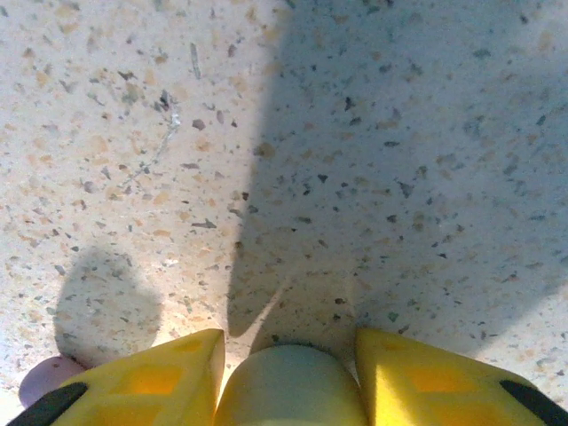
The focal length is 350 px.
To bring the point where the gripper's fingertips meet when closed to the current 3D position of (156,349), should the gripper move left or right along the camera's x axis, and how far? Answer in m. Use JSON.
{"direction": "left", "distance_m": 0.030}

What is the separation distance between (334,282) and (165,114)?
53mm

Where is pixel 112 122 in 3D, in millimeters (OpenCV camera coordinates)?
(-35, -19, 70)

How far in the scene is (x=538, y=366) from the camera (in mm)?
91

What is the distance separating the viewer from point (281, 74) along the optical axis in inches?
2.49

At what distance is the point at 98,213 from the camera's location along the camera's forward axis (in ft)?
0.26

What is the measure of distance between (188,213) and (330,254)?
0.03 metres

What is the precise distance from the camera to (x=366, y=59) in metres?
0.06

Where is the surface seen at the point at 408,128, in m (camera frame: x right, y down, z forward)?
(0.023, -0.017, 0.066)

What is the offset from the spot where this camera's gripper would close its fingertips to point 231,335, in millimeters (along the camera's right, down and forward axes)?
(-16, -2, 1)

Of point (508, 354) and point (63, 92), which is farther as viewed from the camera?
point (508, 354)

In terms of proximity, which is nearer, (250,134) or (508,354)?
(250,134)

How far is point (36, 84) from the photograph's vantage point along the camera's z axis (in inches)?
2.65

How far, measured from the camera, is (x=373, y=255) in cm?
7.9

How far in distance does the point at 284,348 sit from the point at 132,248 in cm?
4.5

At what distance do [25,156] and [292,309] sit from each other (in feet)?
0.23

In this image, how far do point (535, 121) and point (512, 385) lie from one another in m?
0.05

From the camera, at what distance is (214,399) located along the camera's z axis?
0.256 feet

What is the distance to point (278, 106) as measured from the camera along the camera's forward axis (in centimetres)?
6.6

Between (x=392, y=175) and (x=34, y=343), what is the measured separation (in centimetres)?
11.1

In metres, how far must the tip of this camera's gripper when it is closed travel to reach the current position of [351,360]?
0.02

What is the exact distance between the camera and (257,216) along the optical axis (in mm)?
77

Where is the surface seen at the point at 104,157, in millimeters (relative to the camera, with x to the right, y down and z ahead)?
(-38, -13, 73)
